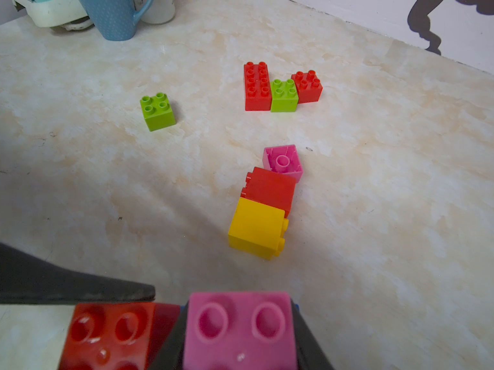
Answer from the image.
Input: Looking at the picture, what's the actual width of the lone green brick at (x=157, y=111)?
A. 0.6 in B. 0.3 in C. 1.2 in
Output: C.
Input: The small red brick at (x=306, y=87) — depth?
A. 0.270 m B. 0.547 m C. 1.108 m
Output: A.
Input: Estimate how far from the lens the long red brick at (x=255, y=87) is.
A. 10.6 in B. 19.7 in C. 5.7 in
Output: A.
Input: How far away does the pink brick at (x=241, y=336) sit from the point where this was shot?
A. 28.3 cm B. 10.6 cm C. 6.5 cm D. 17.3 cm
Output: C.
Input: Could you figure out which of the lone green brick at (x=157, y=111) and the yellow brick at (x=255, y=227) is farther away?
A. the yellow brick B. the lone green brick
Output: B.
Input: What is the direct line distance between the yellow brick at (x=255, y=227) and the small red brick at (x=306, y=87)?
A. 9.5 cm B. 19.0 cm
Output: B.
